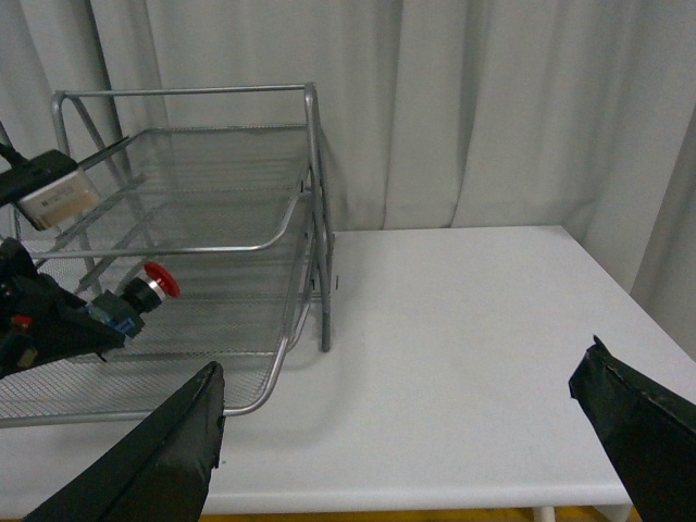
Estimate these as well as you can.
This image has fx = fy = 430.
How far does the button at (148, 284) lie from the point of view of this shot? No need to be exact. Write numbers in words.
=> three hundred sixteen millimetres
How far does the rack at (315, 164) lie from the point of view of this shot? No need to be exact. Write numbers in words.
=> four hundred fifty-one millimetres
How far does the spot at (96, 322) lie from the point of view of this shot? No need to be exact. Write numbers in words.
=> two hundred seventy-eight millimetres
How far does the spot at (574, 161) lie from the point of view of this shot? No need to be exact. Write numbers in words.
=> six hundred fifty-seven millimetres
How far does the spot at (669, 418) lie from the point of view of this shot? No need to be exact. Write numbers in words.
=> seventy-four millimetres
How far does the spot at (554, 196) lie from the point of view of this shot? No need to be exact. Write numbers in words.
=> six hundred eighty-nine millimetres
